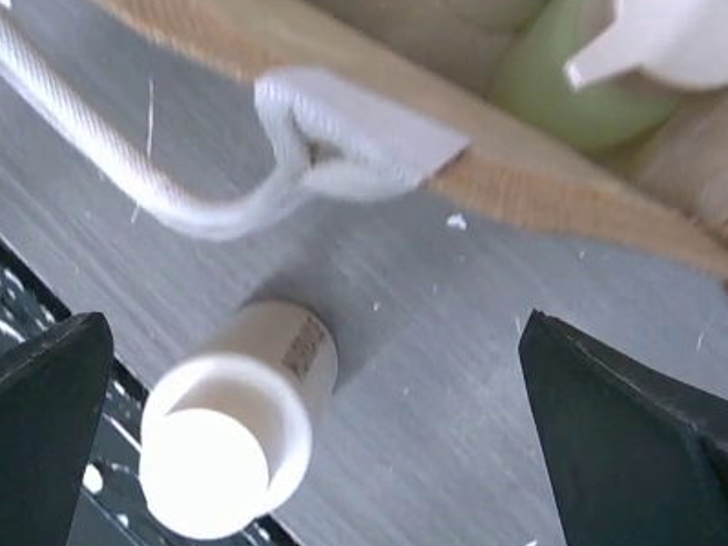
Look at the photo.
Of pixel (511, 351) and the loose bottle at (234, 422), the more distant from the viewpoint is pixel (511, 351).
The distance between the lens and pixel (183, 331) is 40 cm.
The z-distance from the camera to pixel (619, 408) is 10 cm.
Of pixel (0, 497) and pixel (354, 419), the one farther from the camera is pixel (354, 419).
